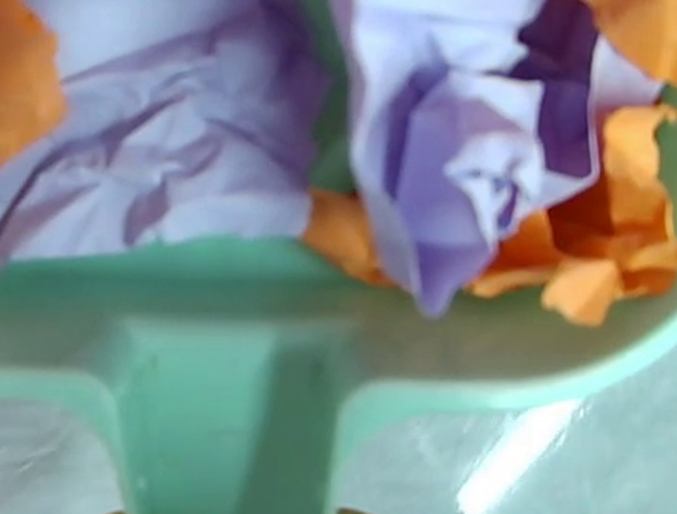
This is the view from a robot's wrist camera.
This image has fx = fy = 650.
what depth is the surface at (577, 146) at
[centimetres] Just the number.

6.8

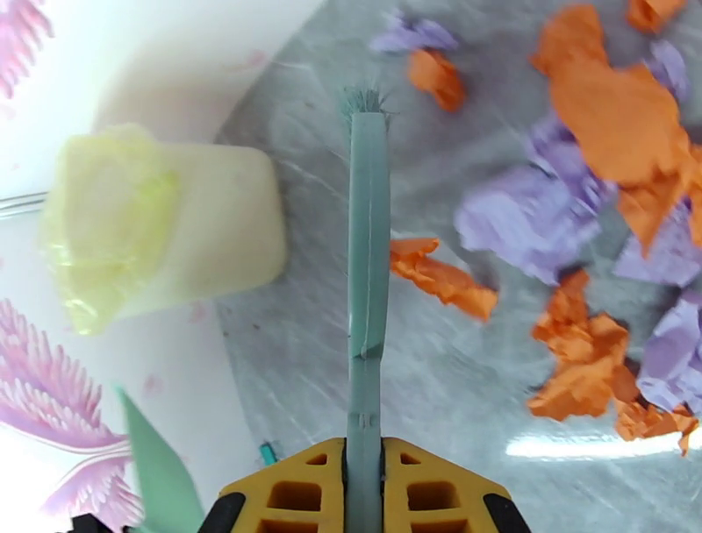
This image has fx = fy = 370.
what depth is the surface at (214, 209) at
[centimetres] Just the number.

37.5

